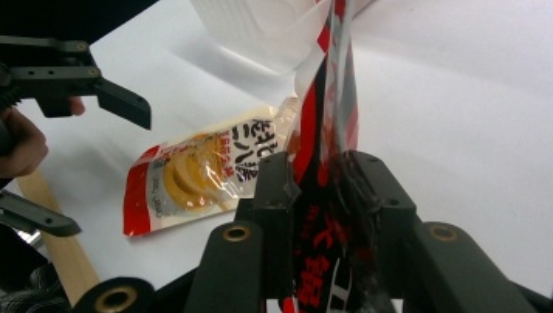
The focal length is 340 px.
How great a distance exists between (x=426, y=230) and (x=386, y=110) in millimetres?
215

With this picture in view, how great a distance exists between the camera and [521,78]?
0.252 m

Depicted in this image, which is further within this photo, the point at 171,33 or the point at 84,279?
the point at 171,33

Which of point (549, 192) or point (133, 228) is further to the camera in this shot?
point (133, 228)

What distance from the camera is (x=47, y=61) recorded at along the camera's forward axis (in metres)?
0.227

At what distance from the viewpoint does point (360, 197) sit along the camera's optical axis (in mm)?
80

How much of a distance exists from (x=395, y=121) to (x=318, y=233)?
199mm

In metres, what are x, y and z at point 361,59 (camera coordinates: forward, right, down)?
(0.313, 0.080, -0.091)

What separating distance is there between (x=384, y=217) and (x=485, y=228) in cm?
15.9

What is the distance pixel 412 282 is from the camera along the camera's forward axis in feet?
0.224

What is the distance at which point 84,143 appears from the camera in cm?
35.3

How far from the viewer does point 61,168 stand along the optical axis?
34.0 centimetres

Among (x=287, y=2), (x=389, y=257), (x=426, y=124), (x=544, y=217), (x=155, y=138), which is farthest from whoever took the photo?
(x=155, y=138)

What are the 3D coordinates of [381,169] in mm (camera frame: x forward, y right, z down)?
(91, 29, 4)

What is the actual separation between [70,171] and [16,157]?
0.074m

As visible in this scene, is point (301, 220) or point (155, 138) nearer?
point (301, 220)

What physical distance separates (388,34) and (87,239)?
0.325 meters

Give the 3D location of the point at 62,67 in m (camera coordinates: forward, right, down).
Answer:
(0.219, -0.136, -0.057)

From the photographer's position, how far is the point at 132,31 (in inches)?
18.70

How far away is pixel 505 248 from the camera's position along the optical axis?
18.4 centimetres

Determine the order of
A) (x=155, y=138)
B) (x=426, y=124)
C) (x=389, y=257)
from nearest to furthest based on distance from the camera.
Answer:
(x=389, y=257) < (x=426, y=124) < (x=155, y=138)

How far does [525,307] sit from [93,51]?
53.7cm

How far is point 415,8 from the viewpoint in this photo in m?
0.337
